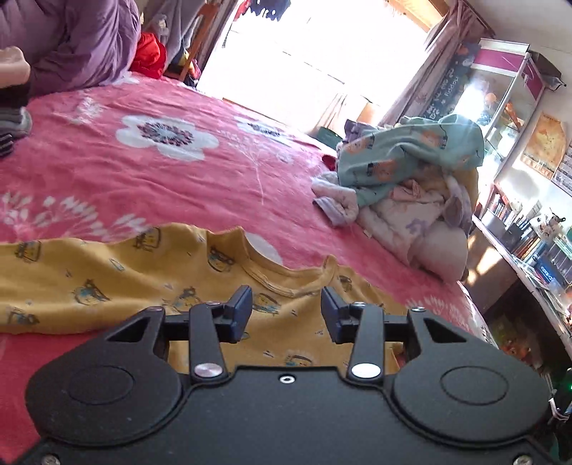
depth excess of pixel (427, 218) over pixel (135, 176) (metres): 0.200
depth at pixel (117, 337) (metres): 0.070
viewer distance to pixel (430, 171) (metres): 0.579
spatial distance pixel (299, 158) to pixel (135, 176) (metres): 0.515
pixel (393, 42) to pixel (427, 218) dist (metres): 3.564
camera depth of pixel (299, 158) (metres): 0.755
